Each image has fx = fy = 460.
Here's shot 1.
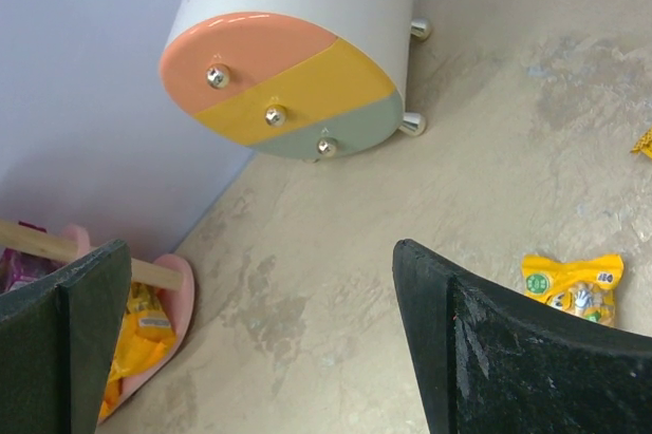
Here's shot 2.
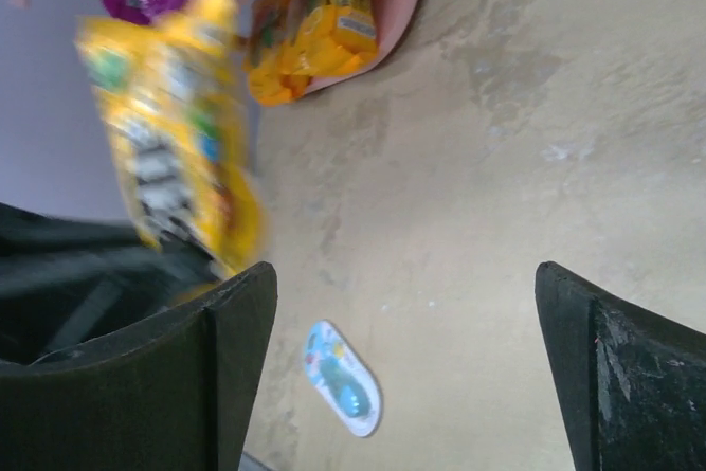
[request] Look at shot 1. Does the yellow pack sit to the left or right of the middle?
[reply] Right
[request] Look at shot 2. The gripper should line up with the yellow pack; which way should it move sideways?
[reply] Left
